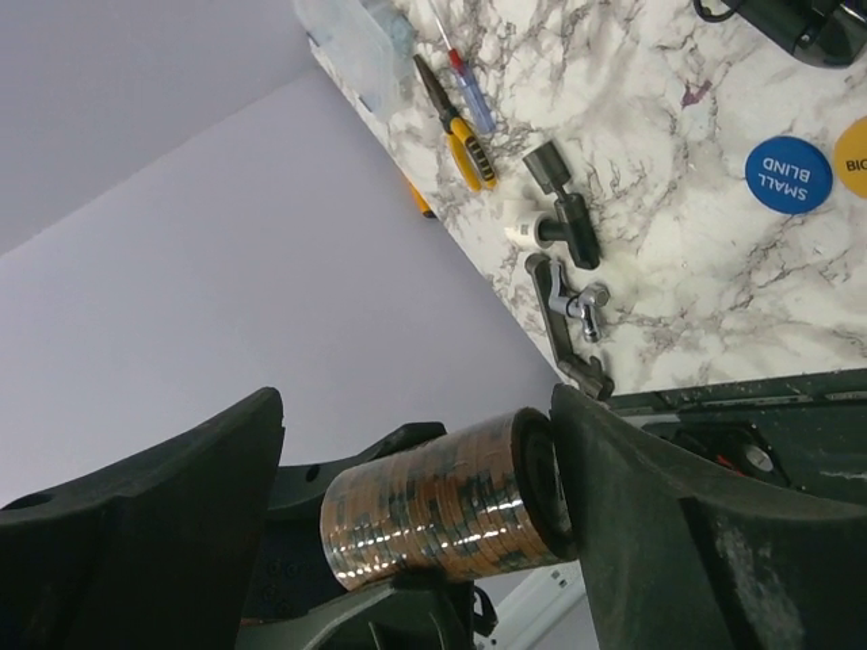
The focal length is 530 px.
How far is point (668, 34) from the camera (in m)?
0.315
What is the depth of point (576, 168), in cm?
47.1
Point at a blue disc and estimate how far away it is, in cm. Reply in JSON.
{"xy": [790, 175], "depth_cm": 30.1}
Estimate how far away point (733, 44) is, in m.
0.286
